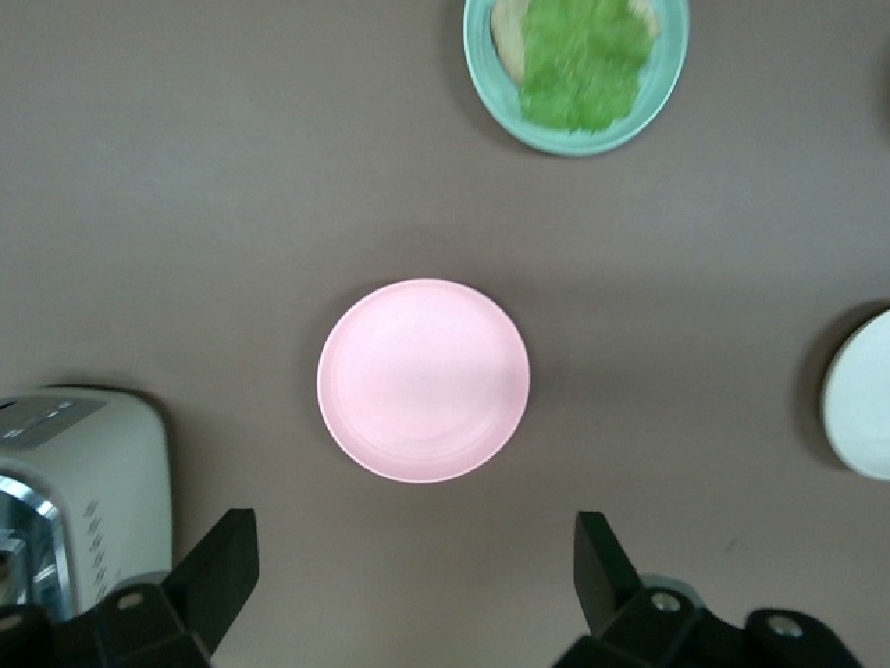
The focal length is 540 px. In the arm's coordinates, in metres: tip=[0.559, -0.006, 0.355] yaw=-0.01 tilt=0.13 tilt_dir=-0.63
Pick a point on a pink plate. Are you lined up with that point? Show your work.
Pink plate: at (424, 376)
Going straight down, the gripper lands at: (398, 346)
Gap right in the picture ≈ 0.024 m
Gap up in the picture ≈ -0.031 m
Picture right, in the arm's axes = (cos(yaw), sin(yaw)) = (cos(-0.01), sin(-0.01)) = (1.000, -0.010)
Picture up, in the arm's axes = (-sin(yaw), cos(yaw)) = (0.010, 1.000)
Move = gap right × picture right + gap up × picture up = 0.024 × (1.000, -0.010) + (-0.031) × (0.010, 1.000) = (0.024, -0.031) m
Goal = tip + move = (0.559, -0.006) + (0.024, -0.031) = (0.583, -0.037) m
Length of the move = √(0.024² + (-0.031)²) = 0.039 m
Lined up (within 0.02 m)? 0.039 ≥ 0.02, so no
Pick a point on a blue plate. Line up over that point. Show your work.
Blue plate: at (498, 93)
Going straight down, the gripper lands at: (398, 346)
Gap right in the picture ≈ 0.094 m
Gap up in the picture ≈ 0.223 m
Picture right, in the arm's axes = (cos(yaw), sin(yaw)) = (cos(-0.01), sin(-0.01)) = (1.000, -0.010)
Picture up, in the arm's axes = (-sin(yaw), cos(yaw)) = (0.010, 1.000)
Move = gap right × picture right + gap up × picture up = 0.094 × (1.000, -0.010) + 0.223 × (0.010, 1.000) = (0.096, 0.222) m
Goal = tip + move = (0.559, -0.006) + (0.096, 0.222) = (0.655, 0.216) m
Length of the move = √(0.096² + 0.222²) = 0.242 m
Lined up already (within 0.02 m)? 0.242 ≥ 0.02, so no
